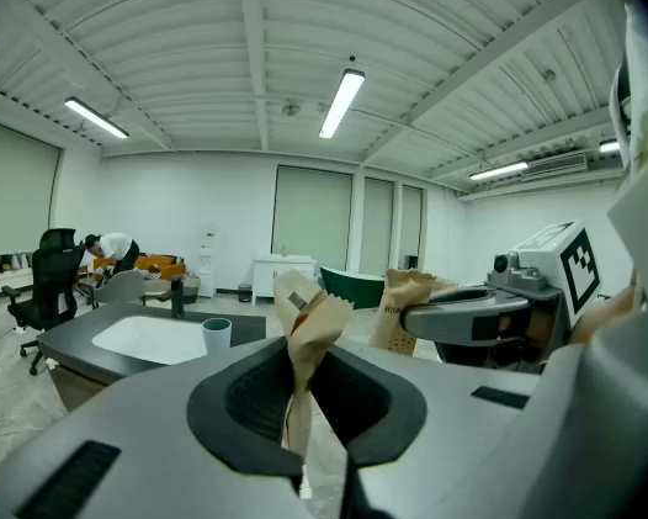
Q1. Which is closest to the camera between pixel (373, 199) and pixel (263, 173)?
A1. pixel (263, 173)

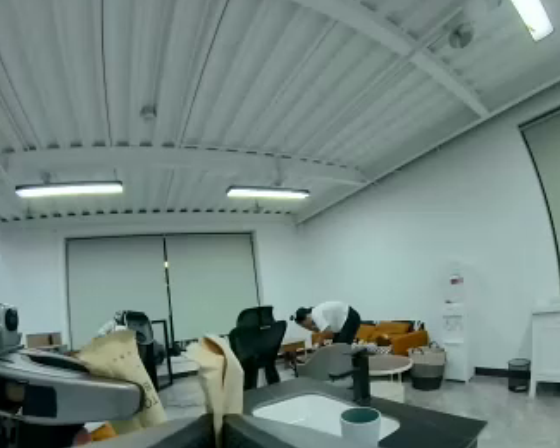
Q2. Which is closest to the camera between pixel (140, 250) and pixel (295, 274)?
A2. pixel (140, 250)

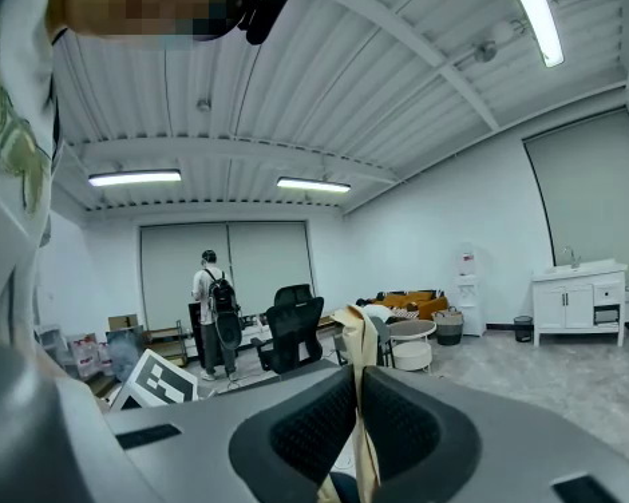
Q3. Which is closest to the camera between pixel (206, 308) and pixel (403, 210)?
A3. pixel (206, 308)

